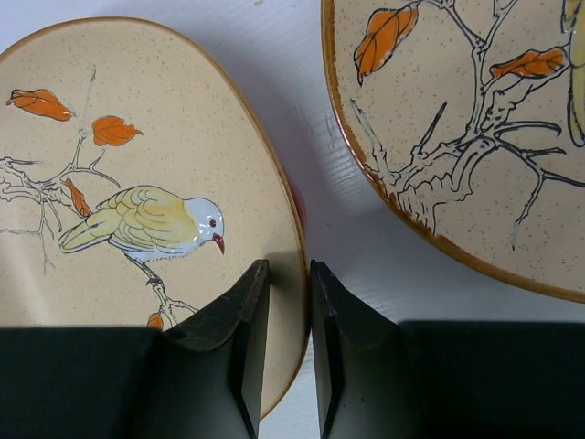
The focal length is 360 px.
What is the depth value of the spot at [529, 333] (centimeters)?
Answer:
Around 3.3 cm.
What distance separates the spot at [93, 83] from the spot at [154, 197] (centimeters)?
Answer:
Around 5.6 cm.
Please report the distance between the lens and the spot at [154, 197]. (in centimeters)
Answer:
Around 16.5 cm.
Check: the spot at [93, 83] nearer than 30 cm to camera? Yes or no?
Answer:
Yes.
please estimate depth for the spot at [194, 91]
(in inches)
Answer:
Around 5.7 in.
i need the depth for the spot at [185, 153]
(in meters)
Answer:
Around 0.154 m.
